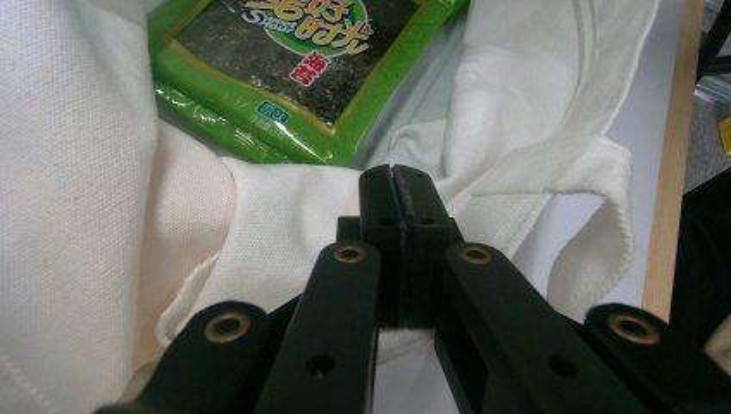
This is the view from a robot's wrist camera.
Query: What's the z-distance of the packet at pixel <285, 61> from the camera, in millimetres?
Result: Roughly 163 millimetres.
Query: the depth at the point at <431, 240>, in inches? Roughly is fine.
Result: It's roughly 3 inches from the lens.
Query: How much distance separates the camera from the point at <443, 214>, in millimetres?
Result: About 87 millimetres.
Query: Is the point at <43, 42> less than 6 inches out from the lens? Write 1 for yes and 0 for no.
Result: 1
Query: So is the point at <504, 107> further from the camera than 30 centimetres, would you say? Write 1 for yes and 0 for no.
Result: 0
